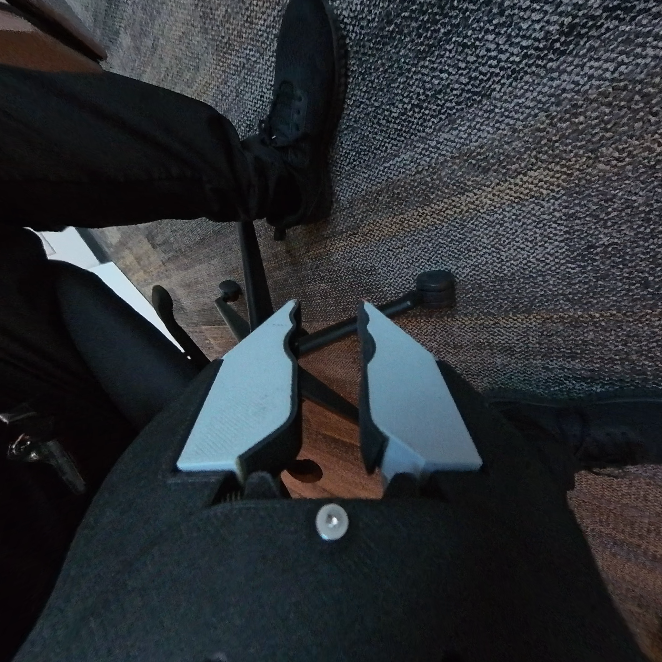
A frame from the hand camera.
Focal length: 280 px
How far apart, point to point, are the black chair leg at column 329, row 334 and the castor at column 435, row 288? (in cm)
19.1cm.

What is the depth value of the castor at column 435, row 288? (in cm)
45.7cm.

Would you say point column 256, row 443 is behind the black chair leg at column 329, row 334, depth-wise, from the camera's view? Yes or no?
No.

point column 366, row 477 further from lens than point column 393, row 334
Yes or no?
Yes.

the depth at point column 497, row 112? (in cm)
32.7cm.

Compute the depth of point column 479, row 299 in camera coordinates. (in cm)
45.8cm.

how far point column 366, row 477 from point column 479, row 299
(in cm)
88.9cm.

